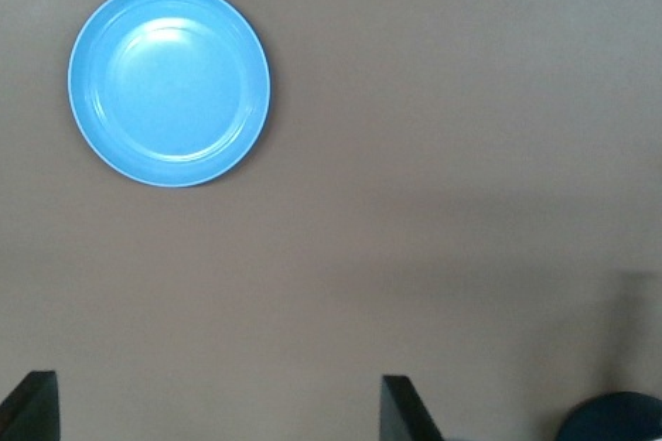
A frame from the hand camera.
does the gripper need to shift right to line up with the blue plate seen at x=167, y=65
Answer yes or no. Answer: No
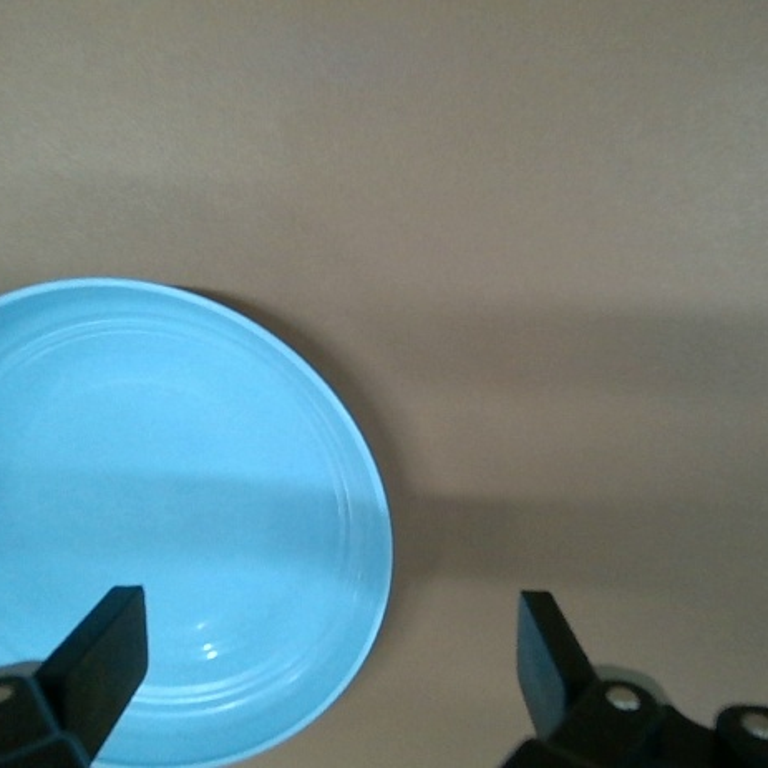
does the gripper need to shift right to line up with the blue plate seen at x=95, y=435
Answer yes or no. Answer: No
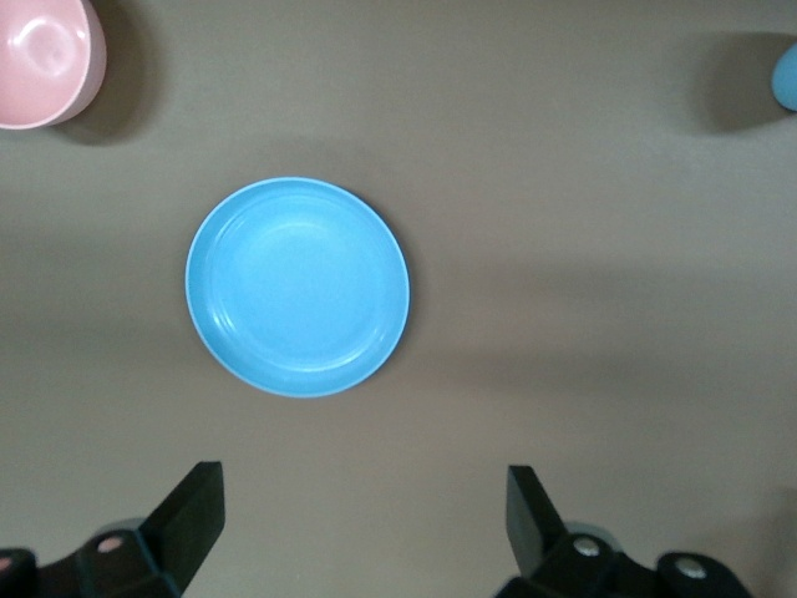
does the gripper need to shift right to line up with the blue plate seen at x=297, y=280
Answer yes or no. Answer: No
